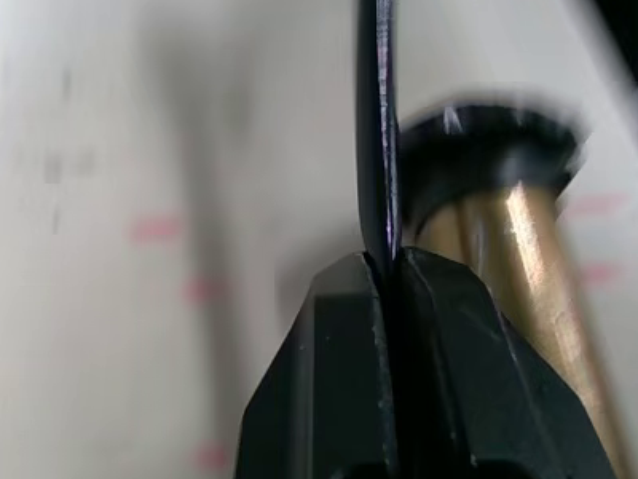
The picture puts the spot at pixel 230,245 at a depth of 14.0 cm.
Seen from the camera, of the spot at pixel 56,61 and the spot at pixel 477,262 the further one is the spot at pixel 56,61.
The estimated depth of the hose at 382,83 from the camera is 9.7 cm.
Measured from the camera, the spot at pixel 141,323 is 13.1 cm away.
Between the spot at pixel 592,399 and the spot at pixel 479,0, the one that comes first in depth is the spot at pixel 592,399.
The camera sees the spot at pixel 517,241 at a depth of 11.4 cm.
